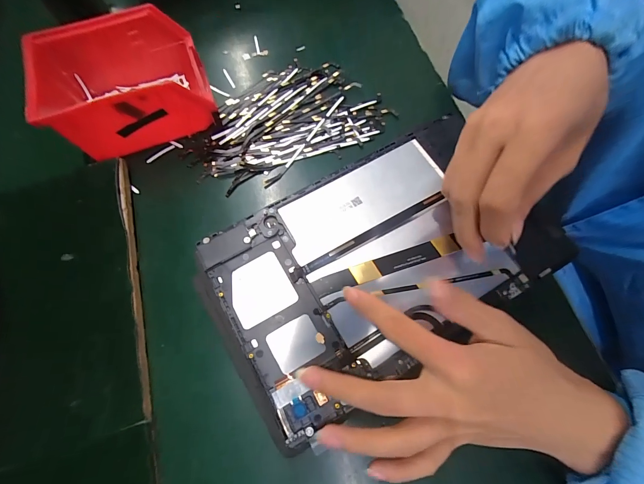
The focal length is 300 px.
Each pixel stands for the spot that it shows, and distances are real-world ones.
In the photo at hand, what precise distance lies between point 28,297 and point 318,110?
31.0 cm

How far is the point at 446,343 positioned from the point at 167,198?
0.894 feet

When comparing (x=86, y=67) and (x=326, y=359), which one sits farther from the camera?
(x=86, y=67)

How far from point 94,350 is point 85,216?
119mm

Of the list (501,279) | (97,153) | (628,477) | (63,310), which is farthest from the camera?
(97,153)

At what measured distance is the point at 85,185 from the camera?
285 mm

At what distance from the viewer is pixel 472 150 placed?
0.579ft

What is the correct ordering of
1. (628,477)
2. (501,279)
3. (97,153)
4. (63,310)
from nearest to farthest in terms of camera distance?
(628,477) < (501,279) < (63,310) < (97,153)

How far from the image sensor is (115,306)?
253 millimetres

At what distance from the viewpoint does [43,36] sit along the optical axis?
0.276 m

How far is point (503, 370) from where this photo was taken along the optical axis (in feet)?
0.538

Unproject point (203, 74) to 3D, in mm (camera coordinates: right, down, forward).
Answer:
(-131, -184, 334)

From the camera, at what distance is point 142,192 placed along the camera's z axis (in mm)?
300

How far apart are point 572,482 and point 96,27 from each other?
50.6 cm

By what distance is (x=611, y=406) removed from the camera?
0.558ft

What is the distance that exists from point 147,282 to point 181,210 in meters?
0.073

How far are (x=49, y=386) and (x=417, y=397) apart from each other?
0.872 ft

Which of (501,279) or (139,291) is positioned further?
(139,291)

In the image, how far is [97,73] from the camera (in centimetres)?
31.5

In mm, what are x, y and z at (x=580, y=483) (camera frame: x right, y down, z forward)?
(150, 139, 175)

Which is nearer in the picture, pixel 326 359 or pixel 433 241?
pixel 326 359

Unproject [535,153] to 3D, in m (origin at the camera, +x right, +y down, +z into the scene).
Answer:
(0.107, -0.044, 0.152)

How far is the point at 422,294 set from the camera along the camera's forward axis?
212mm
